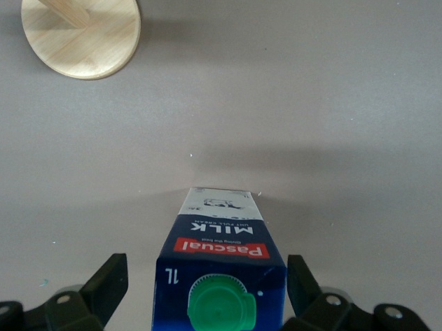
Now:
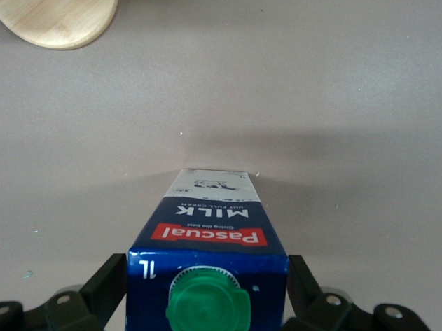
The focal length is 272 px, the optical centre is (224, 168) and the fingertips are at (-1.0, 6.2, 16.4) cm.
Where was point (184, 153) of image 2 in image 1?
[193, 173]
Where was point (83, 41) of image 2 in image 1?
[107, 73]
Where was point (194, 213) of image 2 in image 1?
[206, 229]
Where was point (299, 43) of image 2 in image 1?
[298, 77]
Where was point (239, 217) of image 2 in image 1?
[245, 234]
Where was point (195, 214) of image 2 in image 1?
[207, 230]
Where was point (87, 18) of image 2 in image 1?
[112, 54]
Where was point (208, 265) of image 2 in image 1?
[221, 273]
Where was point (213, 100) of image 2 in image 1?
[220, 126]
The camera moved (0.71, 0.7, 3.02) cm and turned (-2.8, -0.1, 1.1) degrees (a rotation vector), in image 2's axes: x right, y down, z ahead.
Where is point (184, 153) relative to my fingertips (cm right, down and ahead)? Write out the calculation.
Match in image 1: (193, 173)
Lens distortion: small
Without the rotation = (193, 173) rotated by (2.8, 0.1, -1.1) degrees = (193, 160)
Shift in x = 193 − 184 = 9 px, too small to triangulate
Estimated depth ≈ 30.3 cm
Right of the camera = (x − centre x) × depth ÷ focal length = (184 − 224) × 30.3 ÷ 272 = -4.5 cm
Down from the camera = (y − centre y) × depth ÷ focal length = (153 − 168) × 30.3 ÷ 272 = -1.7 cm
From the fingertips = (right, down, depth) − fingertips = (-4.5, -1.7, 30.3) − (-1.0, 6.2, 16.4) = (-3.5, -7.9, 13.9) cm
Between the fingers? no
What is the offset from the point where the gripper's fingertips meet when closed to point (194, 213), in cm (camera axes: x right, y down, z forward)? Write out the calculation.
Match in image 1: (206, 229)
Lens distortion: small
Without the rotation = (206, 229) rotated by (2.8, 0.1, -1.1) degrees = (208, 215)
Shift in x = 208 − 194 = 14 px
Pixels from centre = 208 − 224 = -16 px
Depth = (focal length × move right − pixels from centre × move ahead) ÷ shift = (272 × 0.71 − (-16) × 3.02) ÷ 14 = (193.12 − (-48.32)) ÷ 14 = 241.44 ÷ 14 = 17.2 cm
Right of the camera = (x − centre x) × depth ÷ focal length = (194 − 224) × 17.2 ÷ 272 = -1.9 cm
Down from the camera = (y − centre y) × depth ÷ focal length = (213 − 168) × 17.2 ÷ 272 = 2.8 cm
From the fingertips = (right, down, depth) − fingertips = (-1.9, 2.8, 17.2) − (-1.0, 6.2, 16.4) = (-0.9, -3.4, 0.8) cm
Between the fingers? no
